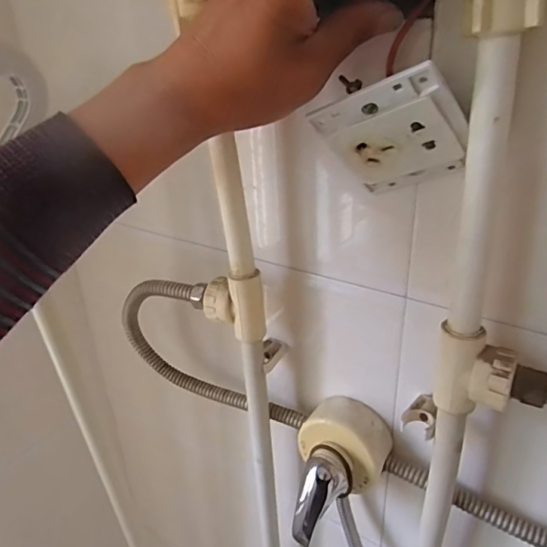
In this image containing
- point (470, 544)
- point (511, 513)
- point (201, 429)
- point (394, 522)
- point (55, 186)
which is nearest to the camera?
point (55, 186)

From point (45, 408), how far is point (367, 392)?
17.45 inches

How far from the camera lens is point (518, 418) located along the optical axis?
1.146ft

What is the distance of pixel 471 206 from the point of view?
0.274 metres

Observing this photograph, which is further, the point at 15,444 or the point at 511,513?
the point at 15,444

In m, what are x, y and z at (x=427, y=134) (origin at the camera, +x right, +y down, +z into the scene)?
(0.090, -0.081, 0.275)

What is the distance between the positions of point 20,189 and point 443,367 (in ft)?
0.903

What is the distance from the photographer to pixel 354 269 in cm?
38.3

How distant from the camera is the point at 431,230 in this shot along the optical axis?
33.0cm

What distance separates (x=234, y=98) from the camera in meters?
0.253

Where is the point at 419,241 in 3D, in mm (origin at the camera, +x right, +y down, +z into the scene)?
(105, -23, 339)

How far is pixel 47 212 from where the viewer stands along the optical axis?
0.249 meters

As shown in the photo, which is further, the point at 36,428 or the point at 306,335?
the point at 36,428

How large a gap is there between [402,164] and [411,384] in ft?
0.621

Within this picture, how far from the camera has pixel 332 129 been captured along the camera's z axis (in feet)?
0.952

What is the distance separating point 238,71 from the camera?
243 millimetres

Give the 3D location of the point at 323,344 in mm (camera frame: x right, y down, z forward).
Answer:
(46, 66, 435)

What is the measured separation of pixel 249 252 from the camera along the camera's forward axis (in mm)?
390

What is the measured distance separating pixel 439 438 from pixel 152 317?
32.2 centimetres

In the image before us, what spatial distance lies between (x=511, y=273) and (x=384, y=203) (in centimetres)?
9.7

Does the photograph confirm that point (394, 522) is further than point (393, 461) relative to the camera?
Yes

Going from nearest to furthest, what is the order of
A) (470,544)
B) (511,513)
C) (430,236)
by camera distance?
1. (430,236)
2. (511,513)
3. (470,544)

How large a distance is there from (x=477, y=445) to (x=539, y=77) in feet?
0.888
